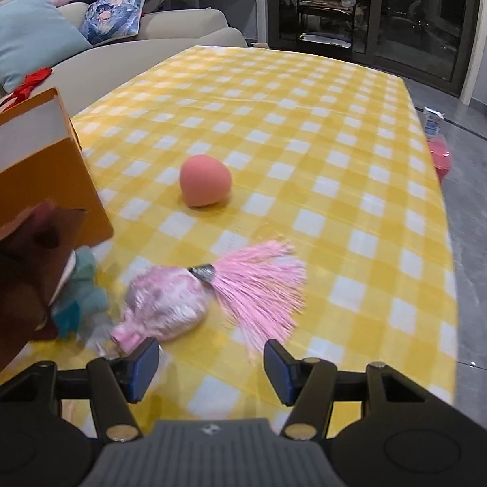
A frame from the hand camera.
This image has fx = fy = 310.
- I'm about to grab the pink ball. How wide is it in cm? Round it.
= 5
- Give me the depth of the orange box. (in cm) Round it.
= 19
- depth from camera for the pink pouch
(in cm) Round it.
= 21
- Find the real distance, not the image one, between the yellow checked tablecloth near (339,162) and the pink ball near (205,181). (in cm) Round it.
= 18
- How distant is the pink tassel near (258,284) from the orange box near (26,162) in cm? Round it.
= 21
